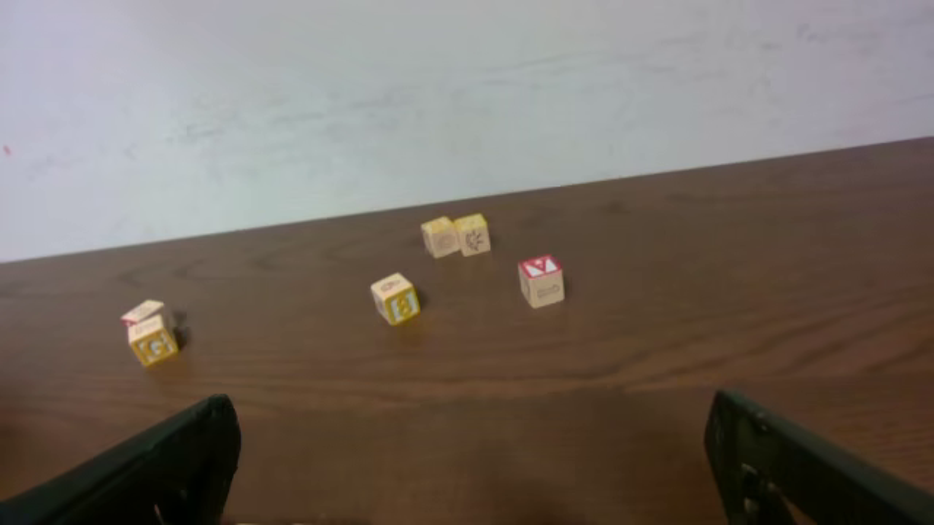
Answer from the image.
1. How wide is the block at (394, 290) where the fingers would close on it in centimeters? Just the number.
3.5
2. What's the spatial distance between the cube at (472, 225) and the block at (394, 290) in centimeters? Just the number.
11.4
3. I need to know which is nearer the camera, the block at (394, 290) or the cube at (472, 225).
block
